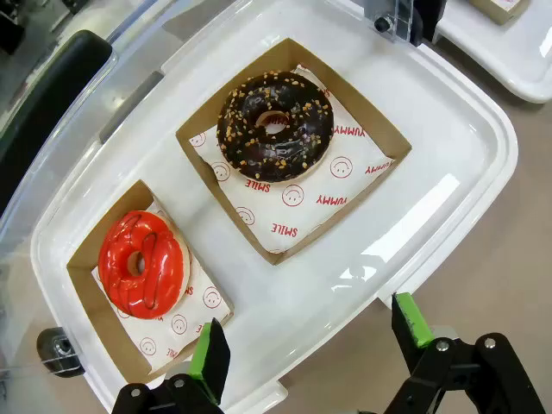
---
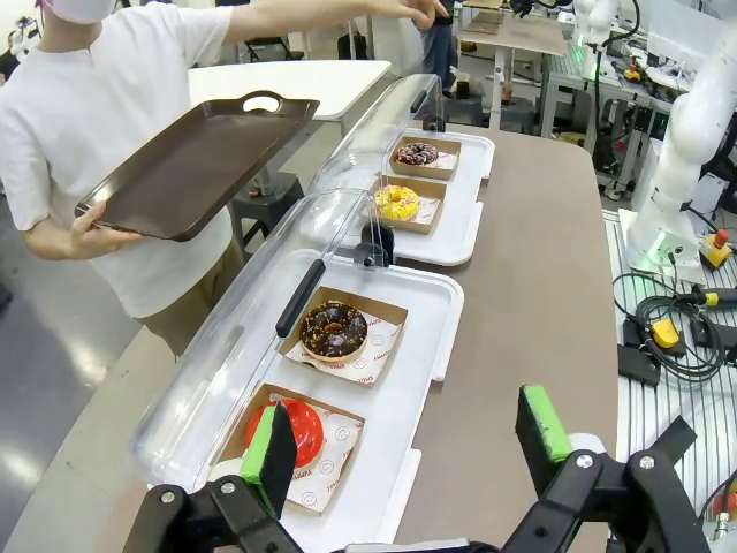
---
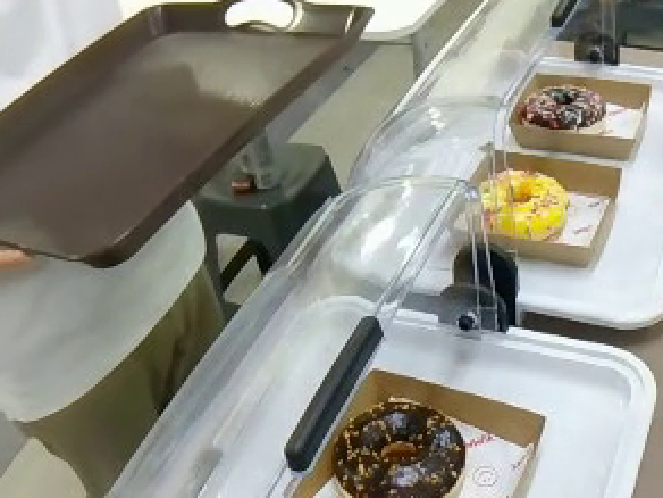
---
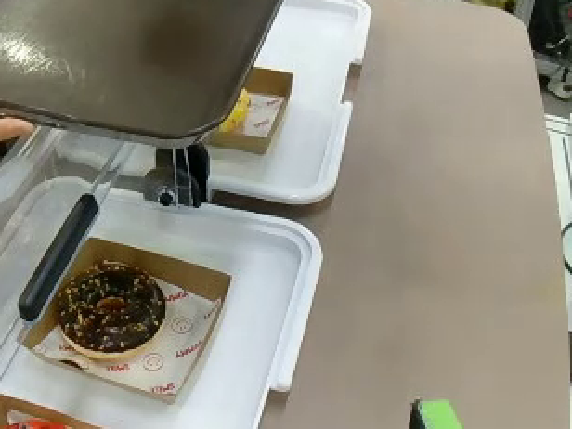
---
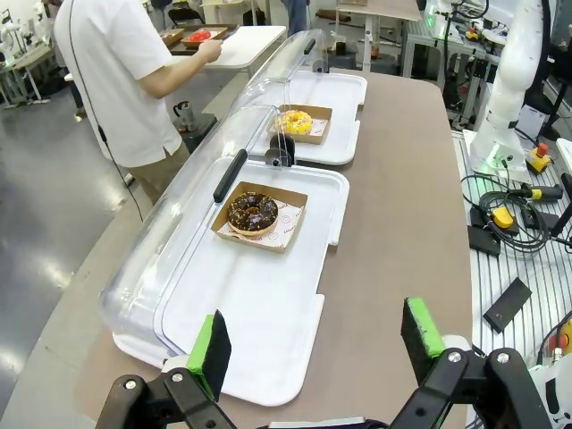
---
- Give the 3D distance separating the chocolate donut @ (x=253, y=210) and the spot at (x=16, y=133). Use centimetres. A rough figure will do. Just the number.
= 404
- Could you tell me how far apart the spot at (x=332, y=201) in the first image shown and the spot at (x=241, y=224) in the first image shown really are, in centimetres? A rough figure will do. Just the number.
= 7
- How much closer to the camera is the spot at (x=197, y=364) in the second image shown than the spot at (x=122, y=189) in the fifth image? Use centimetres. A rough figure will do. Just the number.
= 164
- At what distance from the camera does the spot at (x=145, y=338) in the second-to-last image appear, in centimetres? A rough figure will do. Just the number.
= 53
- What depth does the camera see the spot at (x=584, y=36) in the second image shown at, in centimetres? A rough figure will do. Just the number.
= 201
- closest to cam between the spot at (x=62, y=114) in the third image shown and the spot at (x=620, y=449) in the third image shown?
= spot at (x=620, y=449) in the third image shown
